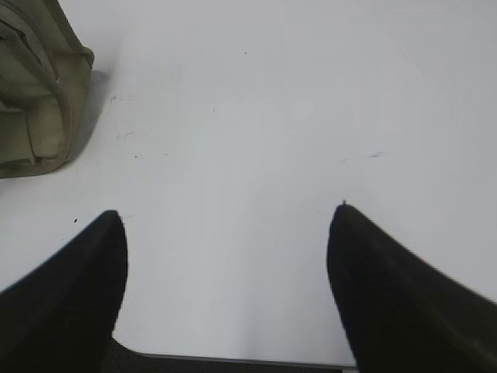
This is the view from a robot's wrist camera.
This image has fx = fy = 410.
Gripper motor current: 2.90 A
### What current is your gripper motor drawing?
My gripper motor is drawing 2.90 A.

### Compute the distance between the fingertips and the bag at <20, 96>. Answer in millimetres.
341 millimetres

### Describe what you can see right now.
Two dark gripper fingers reach over a mostly bare, pale surface with a few small dark marks, and part of an olive-brown item that looks like fabric shows at the upper left.

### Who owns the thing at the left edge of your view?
Can't tell from the photo.

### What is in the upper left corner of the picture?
It's part of an olive-brown item that looks like a fabric bag.

